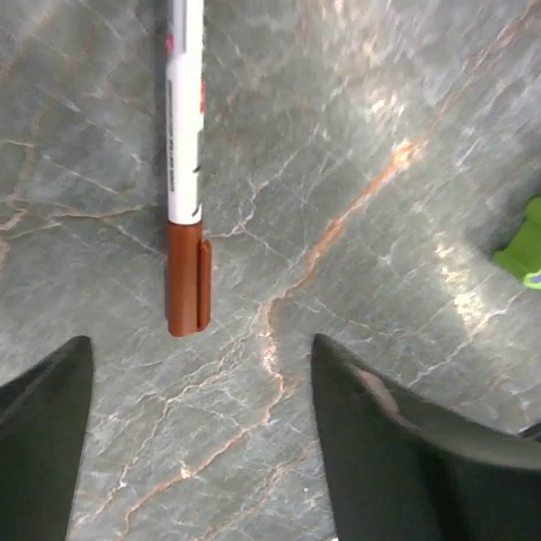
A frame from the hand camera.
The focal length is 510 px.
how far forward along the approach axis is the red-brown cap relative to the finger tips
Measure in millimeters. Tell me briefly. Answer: 28 mm forward.
